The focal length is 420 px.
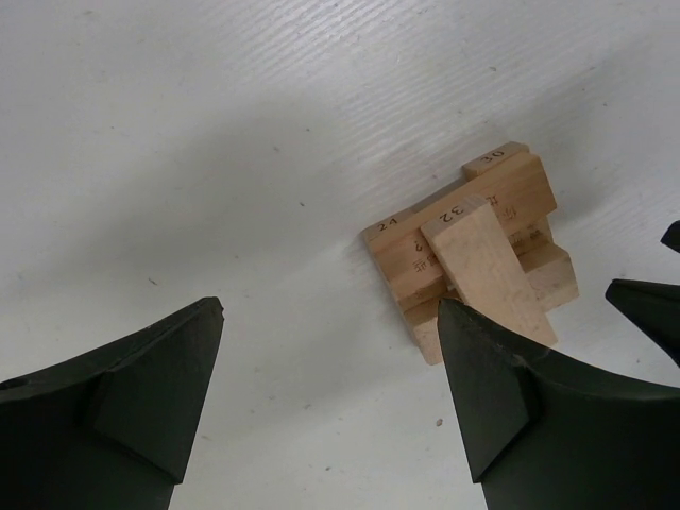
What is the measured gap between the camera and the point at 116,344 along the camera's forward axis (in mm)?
100

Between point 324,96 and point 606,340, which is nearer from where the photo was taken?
point 324,96

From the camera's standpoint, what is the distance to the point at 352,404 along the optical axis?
0.227 m

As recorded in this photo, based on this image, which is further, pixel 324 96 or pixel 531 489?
pixel 324 96

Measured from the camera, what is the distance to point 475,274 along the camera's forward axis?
15.7 cm

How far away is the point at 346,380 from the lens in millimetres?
220

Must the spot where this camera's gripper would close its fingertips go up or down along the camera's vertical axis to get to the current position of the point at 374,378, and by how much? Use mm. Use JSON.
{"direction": "down", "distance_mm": 47}

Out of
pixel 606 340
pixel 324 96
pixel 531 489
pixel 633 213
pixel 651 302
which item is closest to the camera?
pixel 531 489

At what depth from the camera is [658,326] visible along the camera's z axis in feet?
0.476

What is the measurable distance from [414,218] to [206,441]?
0.534ft

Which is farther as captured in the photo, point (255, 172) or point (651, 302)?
point (255, 172)

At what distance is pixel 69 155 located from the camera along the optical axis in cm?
16.1

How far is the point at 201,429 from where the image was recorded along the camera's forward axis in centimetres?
22.0

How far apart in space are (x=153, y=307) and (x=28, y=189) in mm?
68

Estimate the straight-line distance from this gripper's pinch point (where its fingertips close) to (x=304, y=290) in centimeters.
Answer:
4.9

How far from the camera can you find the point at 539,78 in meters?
0.174

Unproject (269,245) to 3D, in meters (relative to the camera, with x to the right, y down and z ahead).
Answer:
(-0.033, -0.007, 0.186)

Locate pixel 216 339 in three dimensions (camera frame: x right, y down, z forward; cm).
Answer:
(-4.5, 2.8, 14.6)

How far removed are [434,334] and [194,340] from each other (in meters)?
0.102

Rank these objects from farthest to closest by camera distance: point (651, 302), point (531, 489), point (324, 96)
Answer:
1. point (324, 96)
2. point (651, 302)
3. point (531, 489)

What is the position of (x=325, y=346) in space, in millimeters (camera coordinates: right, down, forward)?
(-9, 43, 211)

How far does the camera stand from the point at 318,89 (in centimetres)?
16.5

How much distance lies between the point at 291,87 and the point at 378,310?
0.359ft

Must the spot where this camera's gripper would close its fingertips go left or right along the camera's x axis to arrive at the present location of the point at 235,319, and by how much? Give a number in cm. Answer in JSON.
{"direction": "left", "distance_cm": 4.5}

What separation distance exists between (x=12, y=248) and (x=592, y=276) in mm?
272

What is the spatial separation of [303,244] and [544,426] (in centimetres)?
13.4

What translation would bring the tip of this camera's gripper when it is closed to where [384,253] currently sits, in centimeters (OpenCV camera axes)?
(2.2, -1.9, 1.5)
